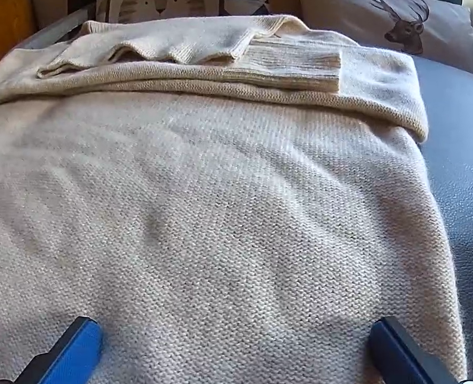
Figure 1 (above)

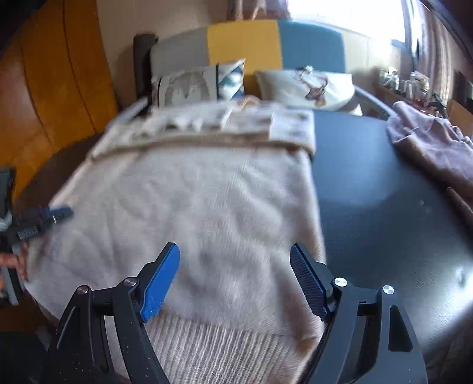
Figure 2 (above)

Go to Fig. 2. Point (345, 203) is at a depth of 18.5 centimetres.
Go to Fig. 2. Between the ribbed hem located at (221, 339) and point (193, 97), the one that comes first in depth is the ribbed hem located at (221, 339).
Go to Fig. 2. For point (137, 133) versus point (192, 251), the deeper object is point (137, 133).
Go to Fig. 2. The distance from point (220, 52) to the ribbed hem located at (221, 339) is 104.9 centimetres.
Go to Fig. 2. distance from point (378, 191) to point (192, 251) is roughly 24.5 centimetres
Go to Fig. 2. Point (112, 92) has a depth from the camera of 107.2 centimetres.
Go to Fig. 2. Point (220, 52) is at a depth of 71.7 centimetres.
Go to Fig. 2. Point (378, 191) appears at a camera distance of 19.2 centimetres.
